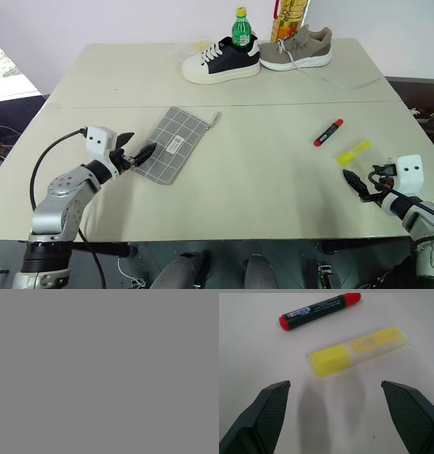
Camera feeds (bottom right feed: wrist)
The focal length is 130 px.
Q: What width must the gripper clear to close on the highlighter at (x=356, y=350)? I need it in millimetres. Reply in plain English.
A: The span of the highlighter at (x=356, y=350) from edge to edge is 25 mm.
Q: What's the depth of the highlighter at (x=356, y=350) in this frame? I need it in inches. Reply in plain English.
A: The estimated depth of the highlighter at (x=356, y=350) from the camera is 5.4 in.
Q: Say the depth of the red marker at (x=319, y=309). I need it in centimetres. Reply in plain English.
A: The red marker at (x=319, y=309) has a depth from the camera of 16.4 cm.
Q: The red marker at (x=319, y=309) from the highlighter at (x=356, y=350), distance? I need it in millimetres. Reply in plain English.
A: The Euclidean distance from the red marker at (x=319, y=309) to the highlighter at (x=356, y=350) measures 73 mm.
